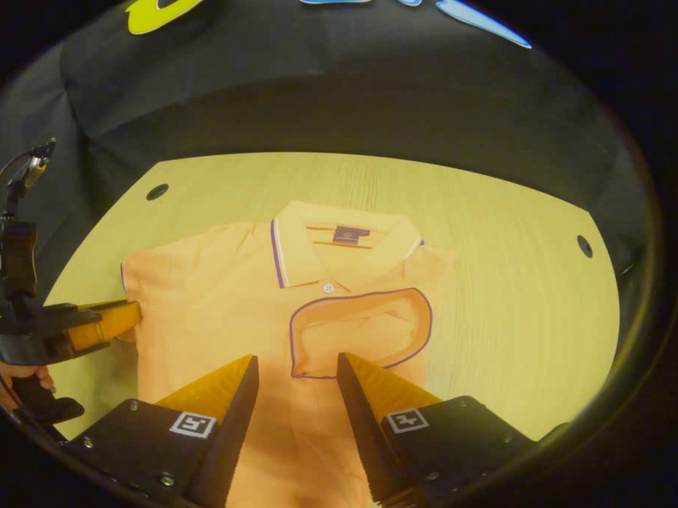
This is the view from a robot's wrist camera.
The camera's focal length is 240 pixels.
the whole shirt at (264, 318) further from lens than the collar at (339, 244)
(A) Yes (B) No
(B) No
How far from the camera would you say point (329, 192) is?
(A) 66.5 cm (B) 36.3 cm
(B) 36.3 cm
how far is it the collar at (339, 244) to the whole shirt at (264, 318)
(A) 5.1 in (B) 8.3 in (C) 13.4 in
(A) 5.1 in
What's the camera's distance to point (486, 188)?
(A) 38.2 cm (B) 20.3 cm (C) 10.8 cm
(A) 38.2 cm
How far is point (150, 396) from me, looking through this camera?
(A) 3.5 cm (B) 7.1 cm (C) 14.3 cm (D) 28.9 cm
(C) 14.3 cm
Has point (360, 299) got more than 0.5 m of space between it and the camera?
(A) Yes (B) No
(B) No
